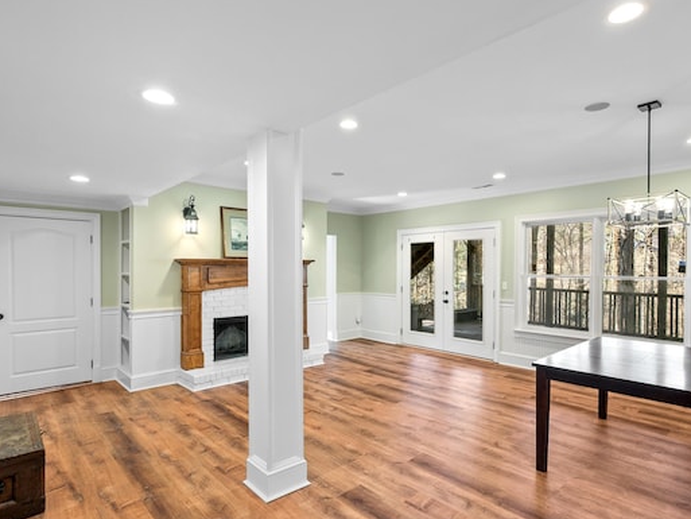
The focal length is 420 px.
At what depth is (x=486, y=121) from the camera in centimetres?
302

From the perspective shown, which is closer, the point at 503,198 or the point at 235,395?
the point at 235,395

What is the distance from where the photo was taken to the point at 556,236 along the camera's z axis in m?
5.35

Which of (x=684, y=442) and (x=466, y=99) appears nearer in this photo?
(x=466, y=99)

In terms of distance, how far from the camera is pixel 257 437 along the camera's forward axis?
2598mm

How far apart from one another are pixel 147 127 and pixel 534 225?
4837mm

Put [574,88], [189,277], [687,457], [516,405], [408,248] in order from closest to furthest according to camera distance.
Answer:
[574,88] < [687,457] < [516,405] < [189,277] < [408,248]

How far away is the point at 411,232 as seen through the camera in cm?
709

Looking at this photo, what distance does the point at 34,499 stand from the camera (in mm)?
2455

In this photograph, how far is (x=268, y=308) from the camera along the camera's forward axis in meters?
2.51

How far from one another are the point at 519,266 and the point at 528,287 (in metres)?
0.32

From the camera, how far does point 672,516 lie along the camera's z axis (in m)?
2.28

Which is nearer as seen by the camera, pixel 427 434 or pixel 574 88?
pixel 574 88

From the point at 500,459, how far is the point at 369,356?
349cm

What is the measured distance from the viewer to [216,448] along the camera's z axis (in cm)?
324

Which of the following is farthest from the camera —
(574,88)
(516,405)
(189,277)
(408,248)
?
(408,248)

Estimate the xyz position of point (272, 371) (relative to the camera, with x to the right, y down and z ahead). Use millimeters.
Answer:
(-436, 672, 2515)

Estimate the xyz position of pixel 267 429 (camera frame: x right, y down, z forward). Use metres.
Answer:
(-0.47, 1.02, 2.51)

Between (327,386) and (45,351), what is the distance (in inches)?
130

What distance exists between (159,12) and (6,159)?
110 inches

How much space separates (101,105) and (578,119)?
3075 mm

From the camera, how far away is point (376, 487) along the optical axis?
2640mm

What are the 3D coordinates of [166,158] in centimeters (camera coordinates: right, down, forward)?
(-139, -78, 325)
